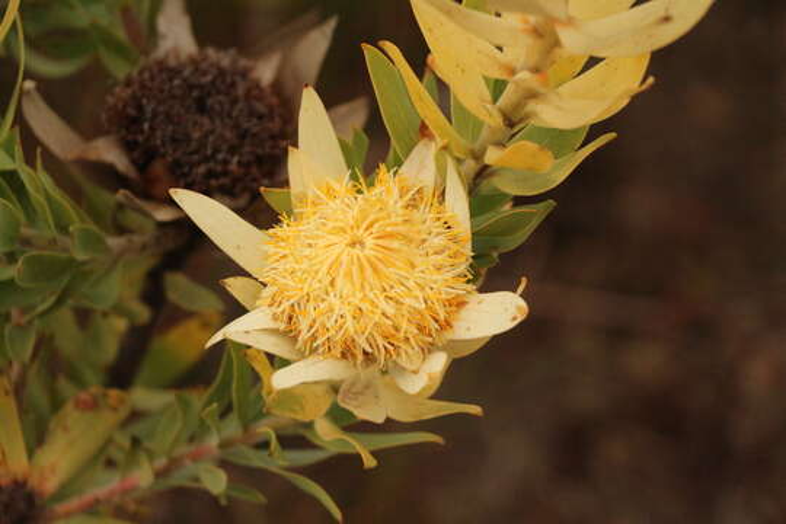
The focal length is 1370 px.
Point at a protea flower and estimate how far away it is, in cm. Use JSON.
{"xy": [358, 277], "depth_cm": 24.1}
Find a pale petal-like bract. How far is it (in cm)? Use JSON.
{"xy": [224, 229], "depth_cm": 25.0}
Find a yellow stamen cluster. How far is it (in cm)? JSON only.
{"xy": [368, 271], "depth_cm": 24.1}
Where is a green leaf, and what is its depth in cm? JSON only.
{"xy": [374, 440], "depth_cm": 28.5}
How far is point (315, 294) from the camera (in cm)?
24.2
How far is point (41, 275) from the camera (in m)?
0.279
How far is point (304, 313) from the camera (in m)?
0.242
